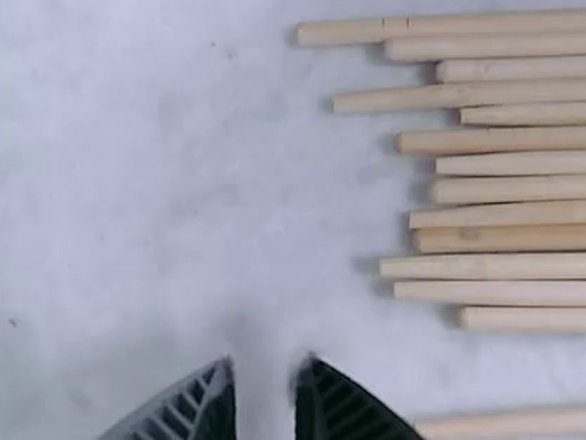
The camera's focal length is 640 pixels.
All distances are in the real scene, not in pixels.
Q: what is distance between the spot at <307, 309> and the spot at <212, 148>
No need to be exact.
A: 42 mm.
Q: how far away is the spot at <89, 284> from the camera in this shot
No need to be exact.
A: 140 mm.
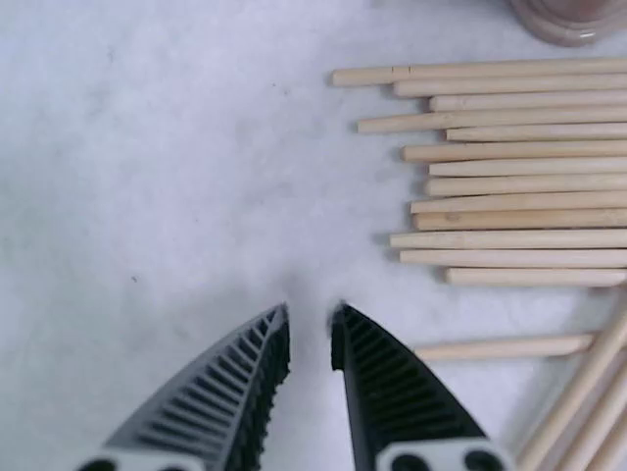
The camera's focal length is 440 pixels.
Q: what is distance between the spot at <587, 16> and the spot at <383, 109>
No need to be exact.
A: 63 mm.
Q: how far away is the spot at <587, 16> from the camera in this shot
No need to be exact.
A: 127 mm.
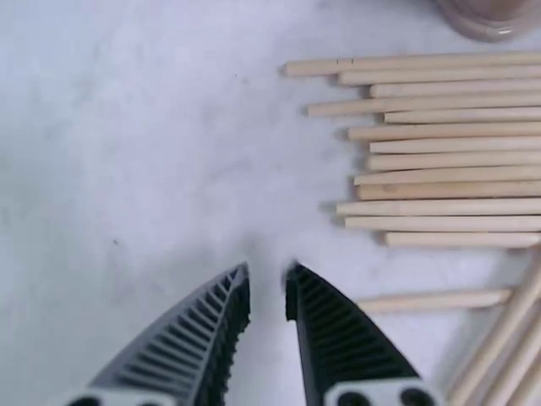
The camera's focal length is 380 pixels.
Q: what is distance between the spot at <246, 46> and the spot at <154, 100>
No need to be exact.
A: 39 mm.
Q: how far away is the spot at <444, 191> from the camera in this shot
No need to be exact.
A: 128 mm.
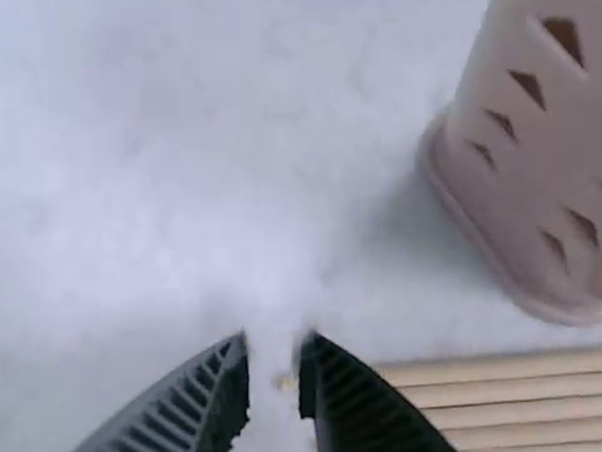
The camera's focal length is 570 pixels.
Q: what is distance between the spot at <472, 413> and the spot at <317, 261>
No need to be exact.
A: 54 mm.
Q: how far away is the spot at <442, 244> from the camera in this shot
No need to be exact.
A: 157 mm.
